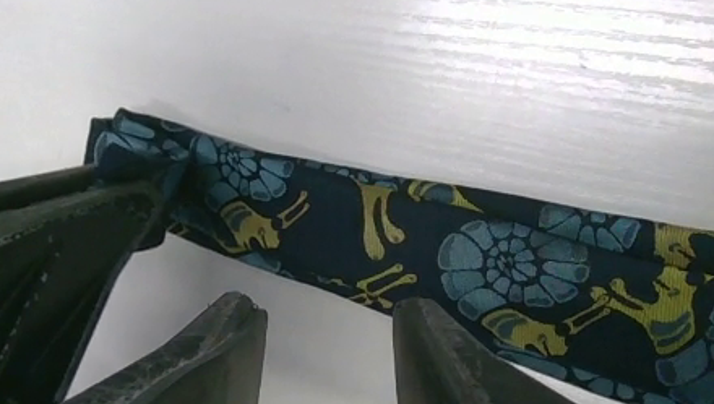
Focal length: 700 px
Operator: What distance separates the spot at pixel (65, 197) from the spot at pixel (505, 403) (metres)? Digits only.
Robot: 0.150
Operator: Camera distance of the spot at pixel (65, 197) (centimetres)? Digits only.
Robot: 19.5
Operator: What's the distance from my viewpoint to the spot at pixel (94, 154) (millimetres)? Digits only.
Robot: 252
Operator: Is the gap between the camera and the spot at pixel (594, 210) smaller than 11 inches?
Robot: Yes
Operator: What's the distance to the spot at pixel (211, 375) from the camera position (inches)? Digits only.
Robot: 3.8
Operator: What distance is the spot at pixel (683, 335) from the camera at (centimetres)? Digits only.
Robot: 17.0
